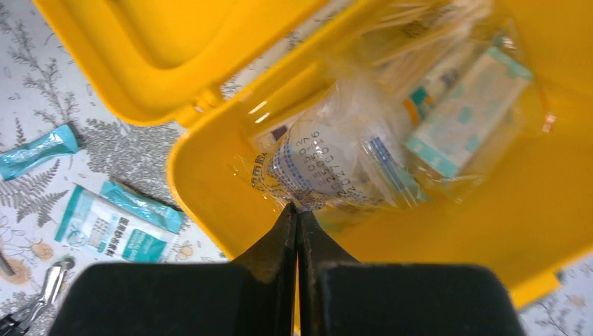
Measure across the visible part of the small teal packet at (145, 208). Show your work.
Real span ≈ 7.5 cm
Endpoints: (101, 188), (181, 224)
Span in the image = √((181 - 101)² + (224 - 188)²) = 88 px
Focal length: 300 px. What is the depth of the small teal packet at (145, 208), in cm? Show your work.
Depth = focal length · real span / span in the image = 300 · 7.5 / 88 = 25.6 cm
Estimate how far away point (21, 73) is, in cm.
23.6
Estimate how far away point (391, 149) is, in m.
0.186
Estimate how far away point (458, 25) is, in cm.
19.5
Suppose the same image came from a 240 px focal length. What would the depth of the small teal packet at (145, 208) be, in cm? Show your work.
Depth = focal length · real span / span in the image = 240 · 7.5 / 88 = 20.5 cm
